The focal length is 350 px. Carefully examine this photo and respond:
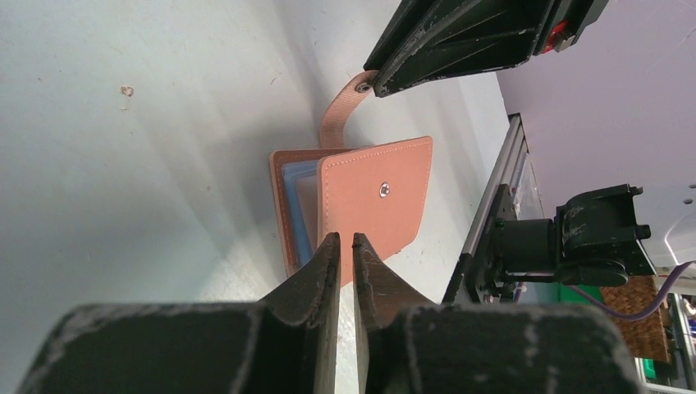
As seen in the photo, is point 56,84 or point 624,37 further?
point 624,37

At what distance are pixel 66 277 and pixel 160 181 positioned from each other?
0.04 m

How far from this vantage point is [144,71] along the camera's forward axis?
0.14 meters

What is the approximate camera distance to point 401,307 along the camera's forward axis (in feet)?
0.24

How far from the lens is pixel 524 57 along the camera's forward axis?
0.591 feet

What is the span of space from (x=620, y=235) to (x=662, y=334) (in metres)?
0.48

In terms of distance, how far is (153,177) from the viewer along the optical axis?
133mm

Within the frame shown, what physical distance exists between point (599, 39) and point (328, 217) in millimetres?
587

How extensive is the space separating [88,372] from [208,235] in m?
0.12

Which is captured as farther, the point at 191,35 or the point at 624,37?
the point at 624,37

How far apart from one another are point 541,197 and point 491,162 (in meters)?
0.30

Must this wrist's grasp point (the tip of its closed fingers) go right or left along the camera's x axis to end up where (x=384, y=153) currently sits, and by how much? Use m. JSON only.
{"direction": "right", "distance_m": 0.019}

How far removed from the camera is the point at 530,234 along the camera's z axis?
1.289 feet

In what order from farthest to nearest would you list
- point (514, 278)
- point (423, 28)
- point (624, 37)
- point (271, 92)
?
point (624, 37), point (514, 278), point (271, 92), point (423, 28)

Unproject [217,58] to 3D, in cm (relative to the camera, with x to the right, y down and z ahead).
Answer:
(-6.1, -6.4, 16.0)

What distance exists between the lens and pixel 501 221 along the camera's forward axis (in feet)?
1.40

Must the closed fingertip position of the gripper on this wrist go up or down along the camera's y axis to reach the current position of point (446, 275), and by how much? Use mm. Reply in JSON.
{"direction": "down", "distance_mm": 54}

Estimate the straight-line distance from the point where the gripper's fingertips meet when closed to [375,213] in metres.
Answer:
0.04

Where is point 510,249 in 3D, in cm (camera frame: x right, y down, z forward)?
(18.2, 5.9, 40.0)

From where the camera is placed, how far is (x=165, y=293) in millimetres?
132

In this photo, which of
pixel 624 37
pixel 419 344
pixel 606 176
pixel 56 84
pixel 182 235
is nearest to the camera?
pixel 419 344

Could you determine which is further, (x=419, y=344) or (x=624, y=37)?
(x=624, y=37)

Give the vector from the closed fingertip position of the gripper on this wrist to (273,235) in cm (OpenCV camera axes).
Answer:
(-3.6, 0.1, 2.6)

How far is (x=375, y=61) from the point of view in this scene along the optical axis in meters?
0.18

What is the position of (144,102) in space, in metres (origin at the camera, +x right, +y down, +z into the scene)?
(-0.078, -0.037, 0.134)

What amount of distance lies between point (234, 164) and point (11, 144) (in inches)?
2.97

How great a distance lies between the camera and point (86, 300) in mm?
113
